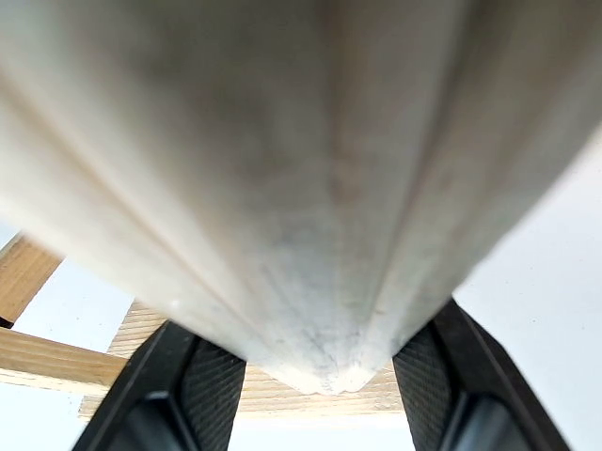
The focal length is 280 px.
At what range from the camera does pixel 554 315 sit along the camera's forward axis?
0.640 feet

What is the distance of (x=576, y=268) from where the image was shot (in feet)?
0.692

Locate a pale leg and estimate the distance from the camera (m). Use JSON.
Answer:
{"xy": [320, 189], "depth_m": 0.042}

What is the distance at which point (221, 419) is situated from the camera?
70 millimetres

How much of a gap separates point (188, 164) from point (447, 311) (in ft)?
0.199

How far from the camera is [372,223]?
4.7 cm

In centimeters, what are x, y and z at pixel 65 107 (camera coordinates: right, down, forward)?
(-3.3, -1.8, 3.8)

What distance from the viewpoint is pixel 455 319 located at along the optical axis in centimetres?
6.3

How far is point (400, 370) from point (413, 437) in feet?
0.052

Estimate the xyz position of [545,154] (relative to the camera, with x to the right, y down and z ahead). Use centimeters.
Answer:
(4.0, -1.5, 4.8)

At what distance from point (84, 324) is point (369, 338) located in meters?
0.318

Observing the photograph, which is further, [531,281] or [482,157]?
[531,281]

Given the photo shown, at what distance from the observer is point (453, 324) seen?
0.062 meters

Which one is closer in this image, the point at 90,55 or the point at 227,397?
the point at 90,55

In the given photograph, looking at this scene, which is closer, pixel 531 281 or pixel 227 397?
pixel 227 397

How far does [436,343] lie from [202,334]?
0.052m

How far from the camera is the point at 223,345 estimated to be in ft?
0.226

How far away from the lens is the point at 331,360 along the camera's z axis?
0.075 metres
